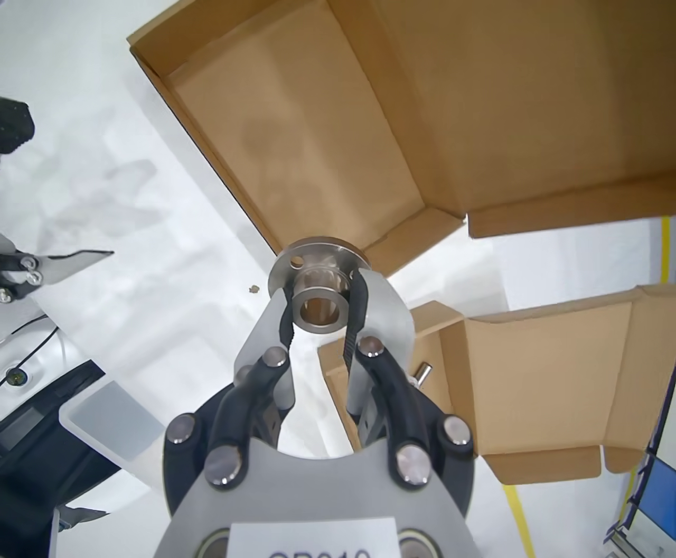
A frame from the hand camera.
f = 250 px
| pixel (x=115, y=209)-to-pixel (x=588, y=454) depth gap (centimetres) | 10.7 |
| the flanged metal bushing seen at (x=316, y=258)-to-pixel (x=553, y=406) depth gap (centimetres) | 29.8 |
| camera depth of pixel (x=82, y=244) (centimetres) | 28.8 |
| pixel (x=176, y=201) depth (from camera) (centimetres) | 30.2 |
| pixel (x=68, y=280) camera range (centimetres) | 29.2 |
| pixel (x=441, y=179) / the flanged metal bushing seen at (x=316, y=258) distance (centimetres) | 27.5 |
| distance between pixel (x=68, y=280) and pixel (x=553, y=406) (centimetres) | 76.6 |
